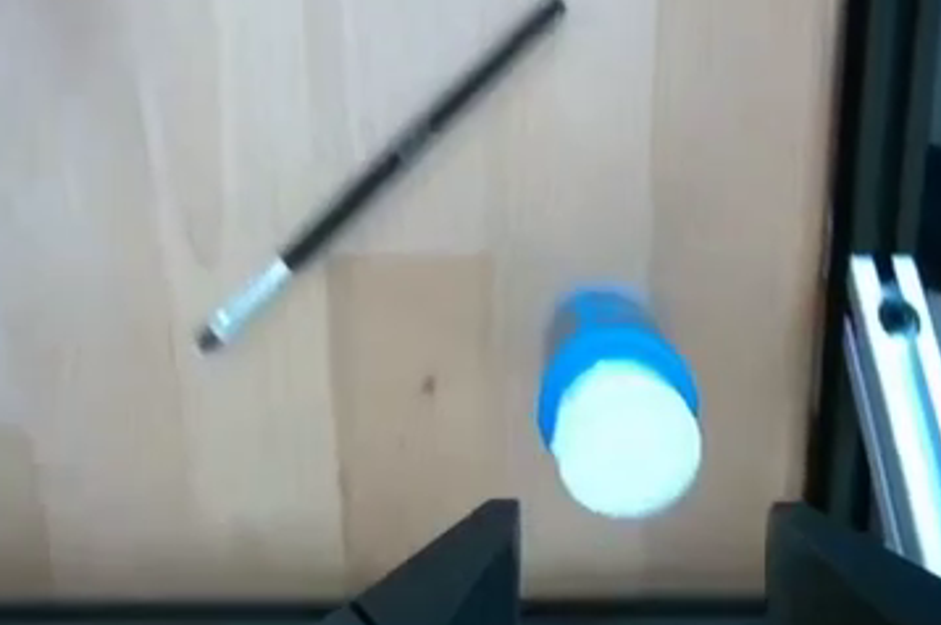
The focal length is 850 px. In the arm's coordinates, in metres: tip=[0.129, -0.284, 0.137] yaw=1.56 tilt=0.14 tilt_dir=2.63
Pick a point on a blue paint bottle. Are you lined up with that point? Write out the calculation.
Blue paint bottle: at (619, 408)
Where the gripper would land: (601, 439)
Gap right in the picture ≈ 0.003 m
Gap up in the picture ≈ 0.006 m
Picture right, in the arm's axes = (cos(yaw), sin(yaw)) = (cos(1.56), sin(1.56)) = (0.011, 1.000)
Picture up, in the arm's axes = (-sin(yaw), cos(yaw)) = (-1.000, 0.011)
Move = gap right · picture right + gap up · picture up = 0.003 · (0.011, 1.000) + 0.006 · (-1.000, 0.011) = (-0.006, 0.003) m
Goal = tip + move = (0.129, -0.284) + (-0.006, 0.003) = (0.123, -0.281) m
Distance to move = √((-0.006)² + 0.003²) = 0.007 m
Lined up (within 0.02 m)? 0.007 < 0.02, so yes
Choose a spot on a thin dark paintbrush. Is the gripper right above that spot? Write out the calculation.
Thin dark paintbrush: at (382, 172)
Where the gripper would land: (601, 439)
Gap right in the picture ≈ -0.051 m
Gap up in the picture ≈ 0.049 m
Picture right, in the arm's axes = (cos(yaw), sin(yaw)) = (cos(1.56), sin(1.56)) = (0.011, 1.000)
Picture up, in the arm's axes = (-sin(yaw), cos(yaw)) = (-1.000, 0.011)
Move = gap right · picture right + gap up · picture up = -0.051 · (0.011, 1.000) + 0.049 · (-1.000, 0.011) = (-0.050, -0.050) m
Goal = tip + move = (0.129, -0.284) + (-0.050, -0.050) = (0.079, -0.334) m
Distance to move = √((-0.050)² + (-0.050)²) = 0.071 m
Lined up (within 0.02 m)? 0.071 ≥ 0.02, so no
